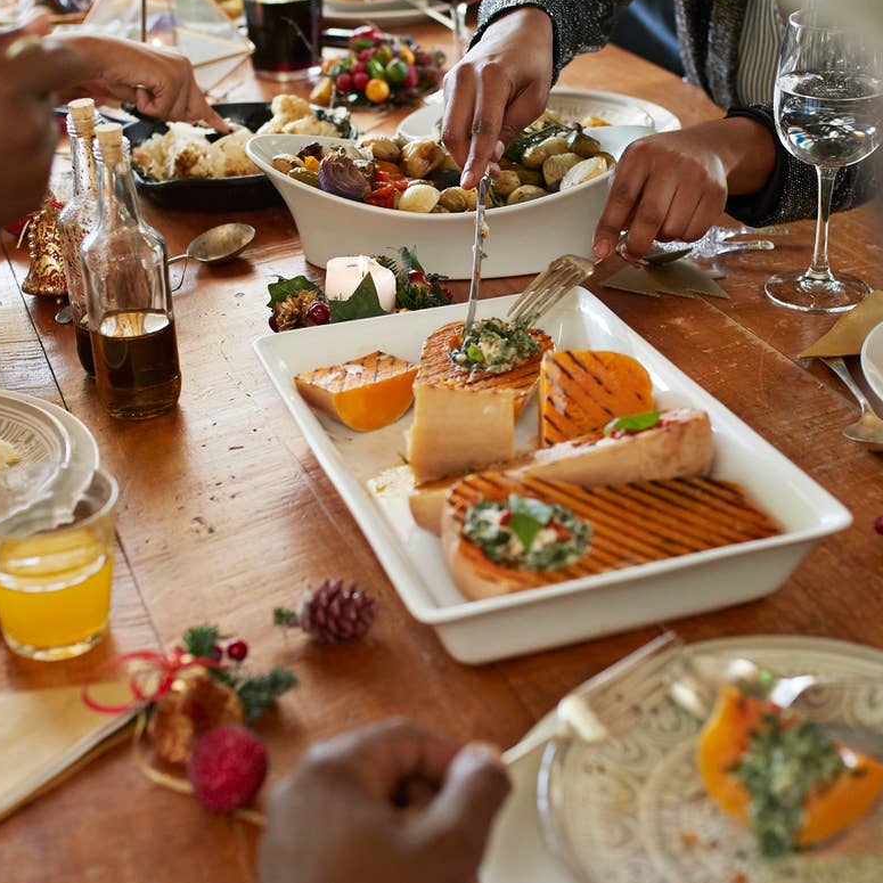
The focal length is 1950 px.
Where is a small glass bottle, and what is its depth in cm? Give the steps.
Pixel: (129, 295)
Endpoints: (109, 129), (142, 414)
Apparent span = √((142 - 109)² + (414 - 129)²) = 287 px
Real span ≈ 18.2 cm
Distance from the camera = focal length · real span / apparent span = 1950 · 18.2 / 287 = 123.7 cm
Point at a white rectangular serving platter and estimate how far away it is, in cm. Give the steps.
Pixel: (570, 597)
Endpoints: (279, 395), (801, 558)
Apparent span = √((801 - 279)² + (558 - 395)²) = 547 px
Real span ≈ 29.1 cm
Distance from the camera = focal length · real span / apparent span = 1950 · 29.1 / 547 = 103.7 cm
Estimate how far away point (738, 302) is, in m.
1.373
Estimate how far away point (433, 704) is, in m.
0.973
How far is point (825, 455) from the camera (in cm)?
116.1
